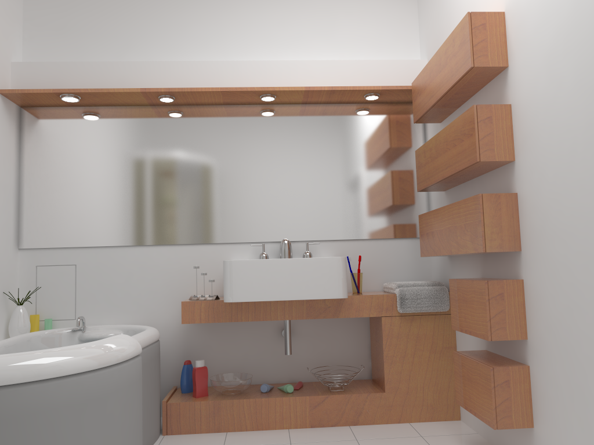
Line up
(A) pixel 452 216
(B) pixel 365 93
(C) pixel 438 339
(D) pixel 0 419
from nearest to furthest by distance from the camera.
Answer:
1. (D) pixel 0 419
2. (A) pixel 452 216
3. (C) pixel 438 339
4. (B) pixel 365 93

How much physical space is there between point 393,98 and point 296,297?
57.4 inches

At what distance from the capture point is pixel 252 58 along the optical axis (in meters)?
3.34

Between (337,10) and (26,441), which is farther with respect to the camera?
(337,10)

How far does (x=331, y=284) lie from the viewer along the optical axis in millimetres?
2692

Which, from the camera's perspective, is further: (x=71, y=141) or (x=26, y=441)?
(x=71, y=141)

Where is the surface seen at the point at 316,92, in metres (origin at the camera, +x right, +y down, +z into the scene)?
(0.12, -0.79, 3.11)

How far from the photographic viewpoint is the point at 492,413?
6.80 ft

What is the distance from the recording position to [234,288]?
2660mm

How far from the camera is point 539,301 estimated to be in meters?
2.00

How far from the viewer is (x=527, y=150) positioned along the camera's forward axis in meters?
2.06

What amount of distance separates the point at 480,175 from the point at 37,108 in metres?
2.66

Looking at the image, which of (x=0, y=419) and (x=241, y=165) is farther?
(x=241, y=165)

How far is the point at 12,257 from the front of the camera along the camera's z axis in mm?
3059

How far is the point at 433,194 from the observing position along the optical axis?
323 cm

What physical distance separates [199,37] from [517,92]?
81.3 inches

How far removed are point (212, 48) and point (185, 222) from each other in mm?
1143

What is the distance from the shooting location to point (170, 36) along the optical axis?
332cm

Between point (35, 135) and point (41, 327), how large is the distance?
1183 mm

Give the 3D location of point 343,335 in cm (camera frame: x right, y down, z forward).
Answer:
(29, 71, 322)

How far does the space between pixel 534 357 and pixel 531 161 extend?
2.57ft

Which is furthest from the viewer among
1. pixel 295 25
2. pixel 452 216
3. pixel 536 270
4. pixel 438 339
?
pixel 295 25

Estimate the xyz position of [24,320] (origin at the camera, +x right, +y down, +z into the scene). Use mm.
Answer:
(-1561, 559, 2942)
